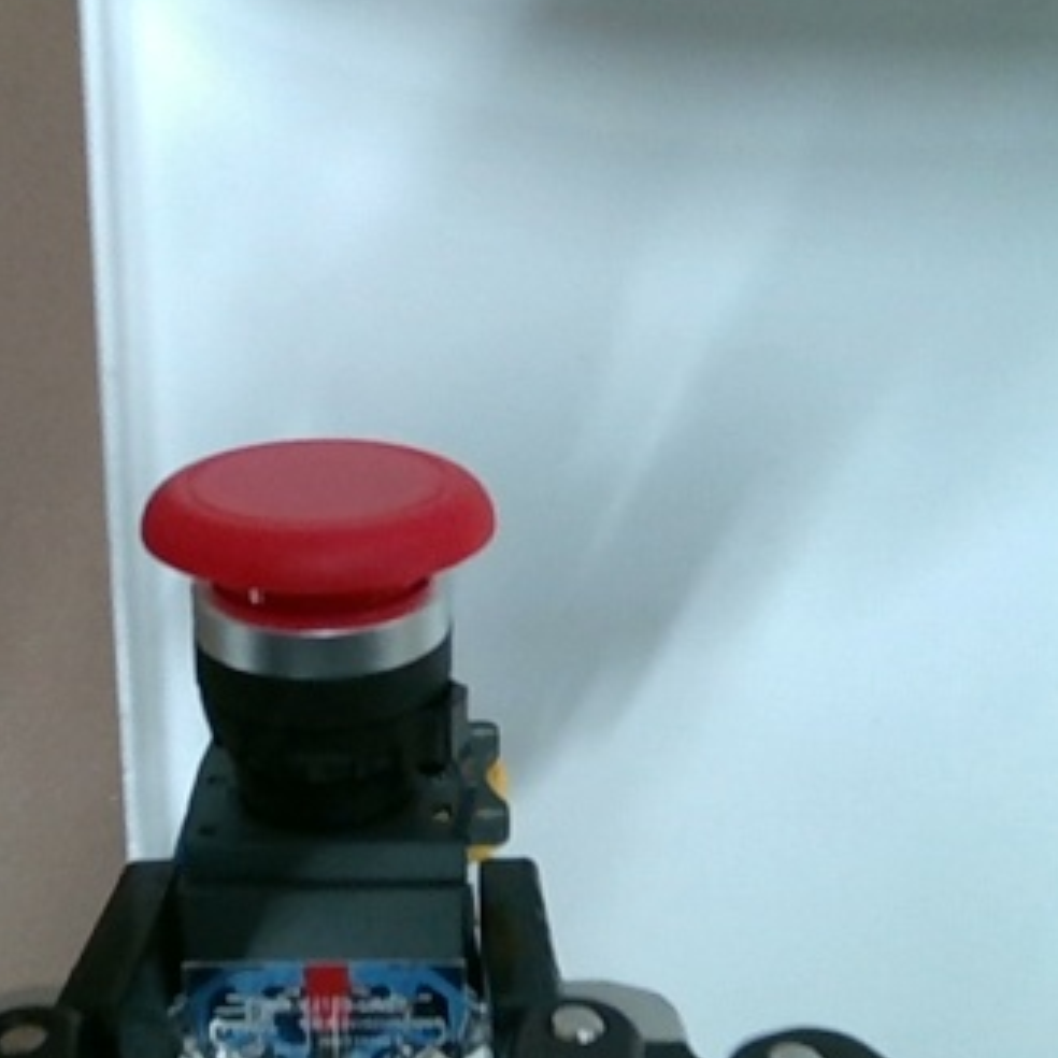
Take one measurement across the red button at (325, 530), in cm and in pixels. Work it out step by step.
Real size ≈ 4.0 cm
Edges: (143, 530), (491, 530)
Size in the image = 491 − 143 = 348 px
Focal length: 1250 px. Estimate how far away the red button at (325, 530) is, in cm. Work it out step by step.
Distance = focal length × real size / size in the image = 1250 × 4.0 / 348 = 14.4 cm
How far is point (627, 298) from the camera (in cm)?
29.5
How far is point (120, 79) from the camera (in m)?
0.29
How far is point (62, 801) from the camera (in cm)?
36.1
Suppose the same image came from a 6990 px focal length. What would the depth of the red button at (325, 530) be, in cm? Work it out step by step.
Distance = focal length × real size / size in the image = 6990 × 4.0 / 348 = 80.3 cm
